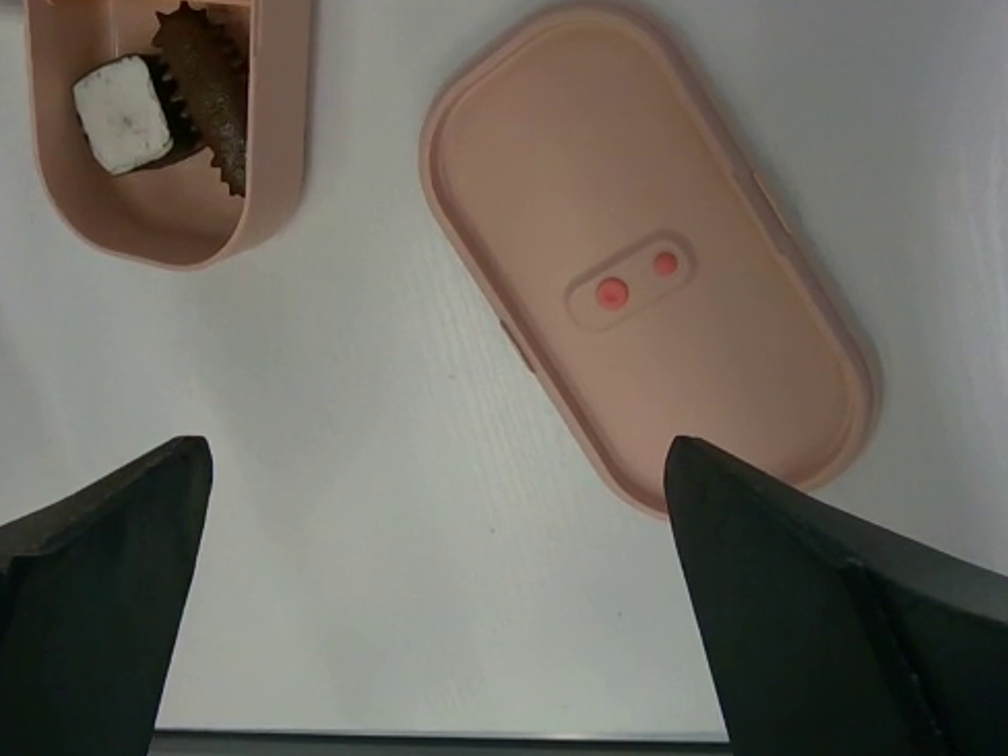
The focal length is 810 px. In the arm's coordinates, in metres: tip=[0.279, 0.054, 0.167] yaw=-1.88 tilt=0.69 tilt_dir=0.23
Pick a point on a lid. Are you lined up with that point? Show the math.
Lid: pixel (593, 193)
Where the gripper would land if lowered vertically: (609, 286)
Offset right in the image ≈ -0.007 m
Offset up in the image ≈ 0.031 m
Image right, in the arm's axes = (cos(yaw), sin(yaw)) = (cos(-1.88), sin(-1.88)) = (-0.304, -0.953)
Image up, in the arm's axes = (-sin(yaw), cos(yaw)) = (0.953, -0.304)
Move = offset right × image right + offset up × image up = -0.007 × (-0.304, -0.953) + 0.031 × (0.953, -0.304) = (0.032, -0.003) m
New position = tip + move = (0.279, 0.054) + (0.032, -0.003) = (0.311, 0.051) m
Length of the move = √(0.032² + (-0.003)²) = 0.032 m
Lined up (within 0.02 m)? 0.032 ≥ 0.02, so no
